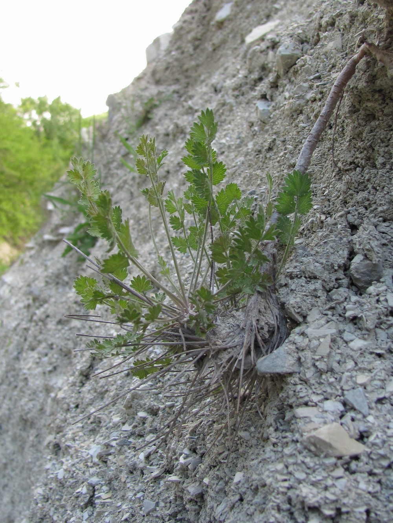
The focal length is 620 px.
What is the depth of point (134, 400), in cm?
48.4
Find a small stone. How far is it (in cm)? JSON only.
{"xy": [333, 441], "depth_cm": 31.7}
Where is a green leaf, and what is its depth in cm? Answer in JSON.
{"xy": [127, 239], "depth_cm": 35.0}
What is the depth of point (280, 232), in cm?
39.2
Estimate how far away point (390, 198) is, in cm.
39.5
